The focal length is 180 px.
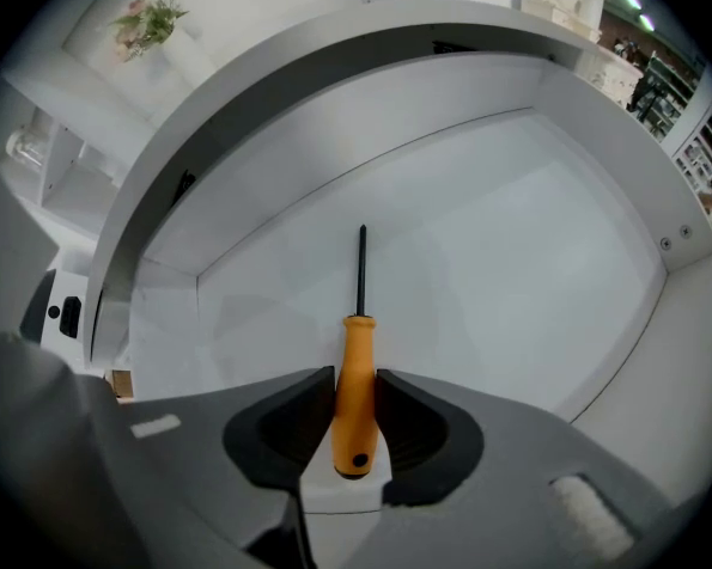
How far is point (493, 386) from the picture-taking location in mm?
95

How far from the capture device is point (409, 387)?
0.255 feet

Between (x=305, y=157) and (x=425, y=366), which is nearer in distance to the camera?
(x=425, y=366)

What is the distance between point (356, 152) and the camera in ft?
0.491

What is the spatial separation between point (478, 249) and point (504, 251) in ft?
0.069

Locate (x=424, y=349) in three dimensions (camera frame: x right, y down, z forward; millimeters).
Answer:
(46, 44, 114)

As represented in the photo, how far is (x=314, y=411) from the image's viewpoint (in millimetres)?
81

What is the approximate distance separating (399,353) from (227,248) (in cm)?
21.3

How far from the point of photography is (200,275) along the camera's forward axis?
19.6 cm

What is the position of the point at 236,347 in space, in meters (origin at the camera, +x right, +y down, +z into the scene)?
(-0.120, 0.063, 0.156)

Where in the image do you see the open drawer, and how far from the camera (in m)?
(511, 256), 0.109 m

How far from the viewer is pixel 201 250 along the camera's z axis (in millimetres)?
168

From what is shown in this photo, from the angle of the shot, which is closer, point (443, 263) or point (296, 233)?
point (443, 263)

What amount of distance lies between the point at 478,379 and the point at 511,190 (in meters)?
0.156

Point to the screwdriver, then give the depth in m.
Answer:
(356, 383), 0.101 m

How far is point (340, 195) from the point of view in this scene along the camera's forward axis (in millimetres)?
161

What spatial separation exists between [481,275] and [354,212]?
0.114m

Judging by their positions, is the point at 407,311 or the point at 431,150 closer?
the point at 407,311

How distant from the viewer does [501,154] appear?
12.6 centimetres
